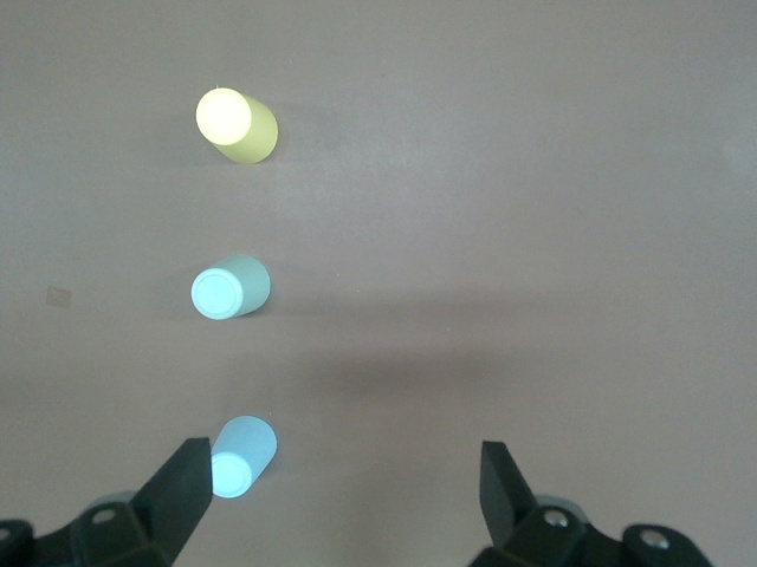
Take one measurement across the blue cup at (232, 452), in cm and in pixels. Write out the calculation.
Physical size ≈ 6.8 cm
Edge pixels: (215, 440), (262, 473)
Apparent size = √((262 - 215)² + (473 - 440)²) = 57 px
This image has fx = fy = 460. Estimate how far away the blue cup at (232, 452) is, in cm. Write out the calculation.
Depth = focal length × physical size / apparent size = 460 × 6.8 / 57 = 54.9 cm
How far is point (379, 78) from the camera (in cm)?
53.5
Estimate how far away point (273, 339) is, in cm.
58.0
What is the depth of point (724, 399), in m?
0.59
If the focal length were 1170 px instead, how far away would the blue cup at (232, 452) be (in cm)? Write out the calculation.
Depth = focal length × physical size / apparent size = 1170 × 6.8 / 57 = 139.6 cm
